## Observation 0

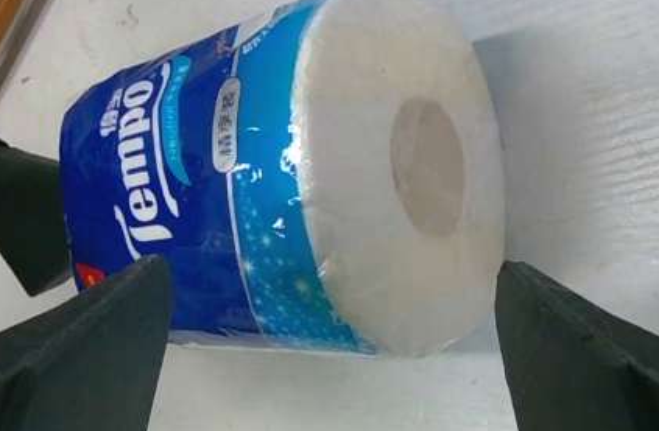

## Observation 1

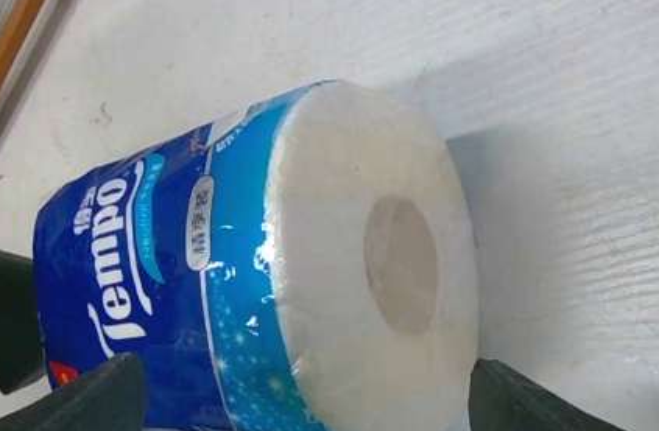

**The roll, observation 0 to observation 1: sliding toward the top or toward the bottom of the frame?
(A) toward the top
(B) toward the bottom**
(B) toward the bottom

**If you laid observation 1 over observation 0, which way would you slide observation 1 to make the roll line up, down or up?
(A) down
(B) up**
(B) up

